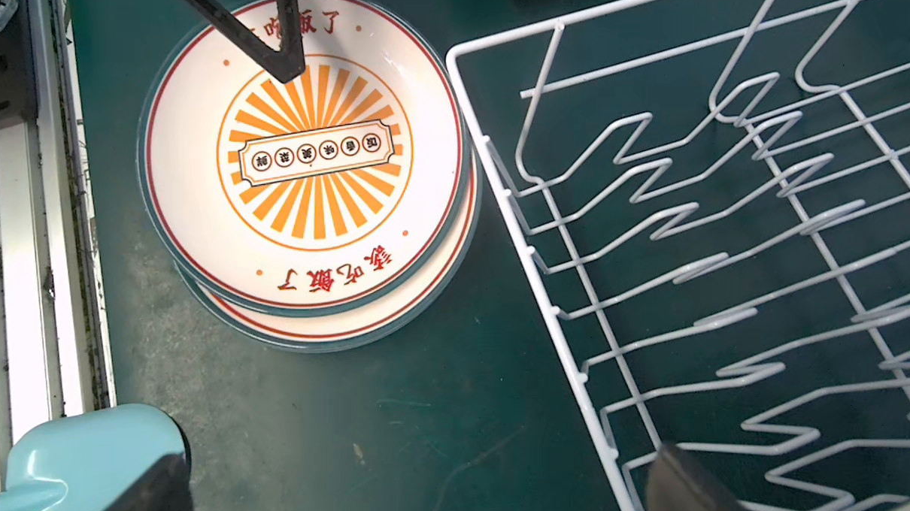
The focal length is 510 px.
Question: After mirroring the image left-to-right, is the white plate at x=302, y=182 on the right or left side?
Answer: right

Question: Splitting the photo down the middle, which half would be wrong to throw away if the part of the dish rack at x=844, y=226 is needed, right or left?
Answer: right

